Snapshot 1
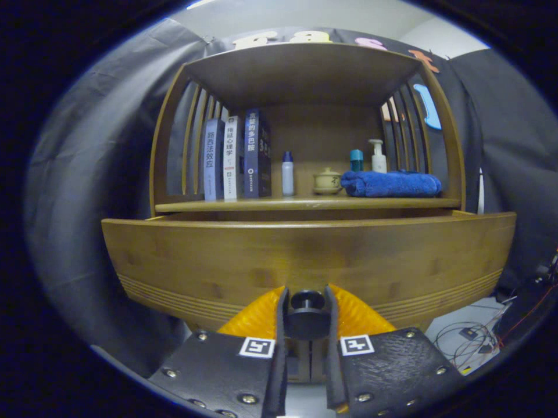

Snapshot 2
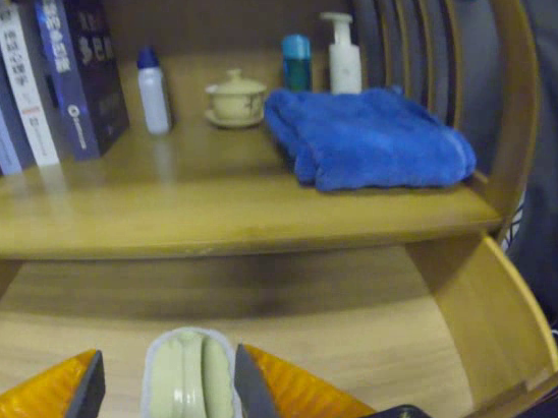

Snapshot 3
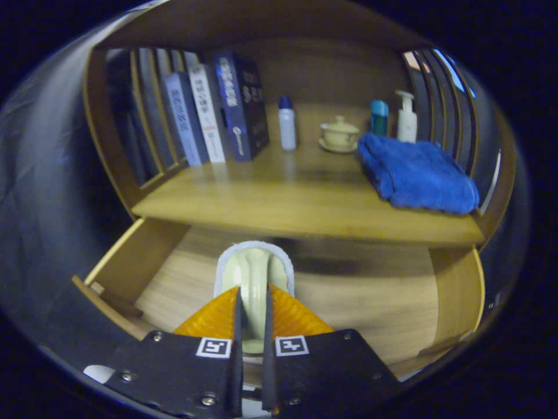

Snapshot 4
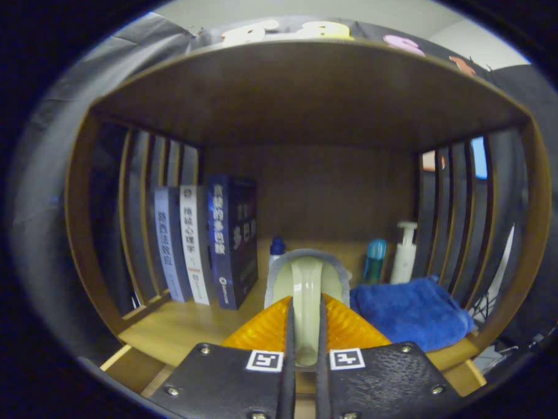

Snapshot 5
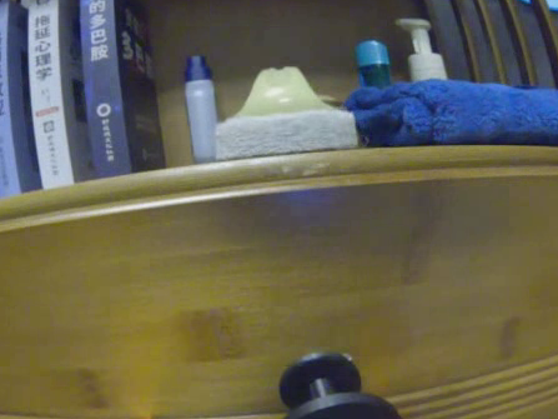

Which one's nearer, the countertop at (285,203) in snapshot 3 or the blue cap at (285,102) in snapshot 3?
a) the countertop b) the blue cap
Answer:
a) the countertop
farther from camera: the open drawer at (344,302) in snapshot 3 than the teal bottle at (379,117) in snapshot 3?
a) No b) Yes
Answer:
a) No
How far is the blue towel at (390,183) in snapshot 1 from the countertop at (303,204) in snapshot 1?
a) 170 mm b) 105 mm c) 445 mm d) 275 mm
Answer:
a) 170 mm
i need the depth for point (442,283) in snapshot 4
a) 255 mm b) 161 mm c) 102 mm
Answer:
a) 255 mm
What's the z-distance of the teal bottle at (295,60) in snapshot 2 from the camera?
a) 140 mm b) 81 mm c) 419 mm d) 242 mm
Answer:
c) 419 mm
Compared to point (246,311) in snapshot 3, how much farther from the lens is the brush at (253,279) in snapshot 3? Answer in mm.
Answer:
22 mm
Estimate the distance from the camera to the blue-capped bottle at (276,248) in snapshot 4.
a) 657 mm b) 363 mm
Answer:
b) 363 mm
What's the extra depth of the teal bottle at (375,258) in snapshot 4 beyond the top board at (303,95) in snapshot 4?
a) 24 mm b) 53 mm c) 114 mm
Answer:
c) 114 mm
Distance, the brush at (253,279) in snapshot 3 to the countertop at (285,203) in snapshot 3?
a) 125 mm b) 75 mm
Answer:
a) 125 mm
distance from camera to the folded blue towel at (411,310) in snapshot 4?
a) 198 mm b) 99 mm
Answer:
a) 198 mm
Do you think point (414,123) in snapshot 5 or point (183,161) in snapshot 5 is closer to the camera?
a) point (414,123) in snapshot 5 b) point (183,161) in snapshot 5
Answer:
a) point (414,123) in snapshot 5
